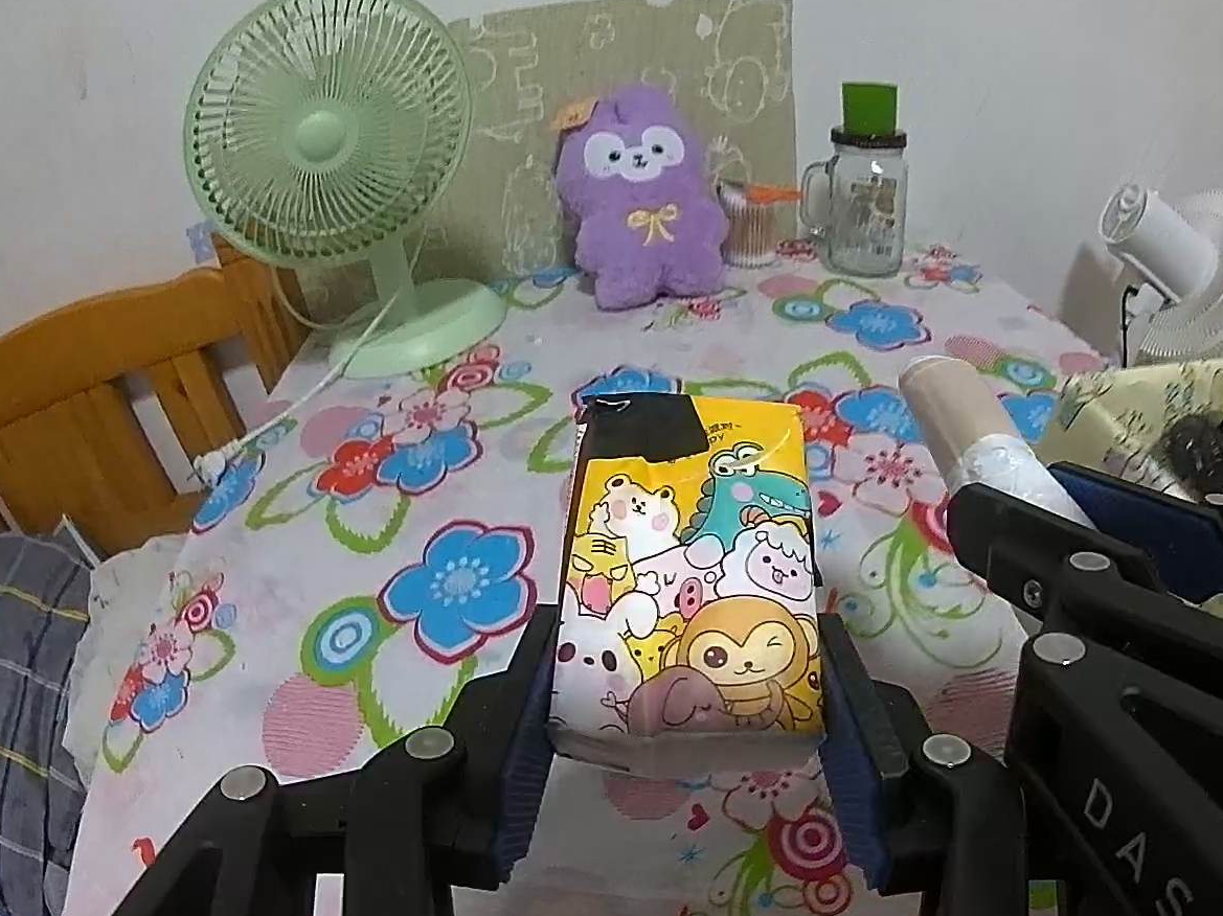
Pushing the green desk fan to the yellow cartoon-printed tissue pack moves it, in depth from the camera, closer
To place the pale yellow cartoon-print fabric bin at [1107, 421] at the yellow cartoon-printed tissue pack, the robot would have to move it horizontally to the left in the image.
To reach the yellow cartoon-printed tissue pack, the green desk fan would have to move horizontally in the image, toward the right.
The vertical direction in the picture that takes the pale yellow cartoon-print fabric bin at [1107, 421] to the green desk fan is up.
